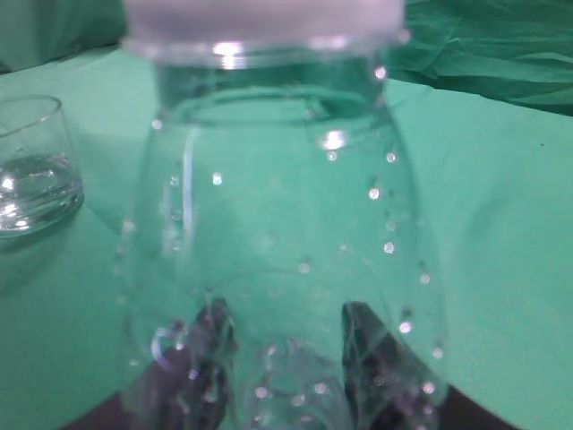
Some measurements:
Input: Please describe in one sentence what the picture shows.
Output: A clear container with a pale lid stands close to the camera between dark gripper fingers, with a clear glass behind it on a green surface.
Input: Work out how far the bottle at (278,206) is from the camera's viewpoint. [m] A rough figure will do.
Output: 0.31 m.
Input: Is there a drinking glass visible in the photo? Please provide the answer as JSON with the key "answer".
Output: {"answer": "yes"}
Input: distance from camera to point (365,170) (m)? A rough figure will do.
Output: 0.35 m.
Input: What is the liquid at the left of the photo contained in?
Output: In a clear glass.
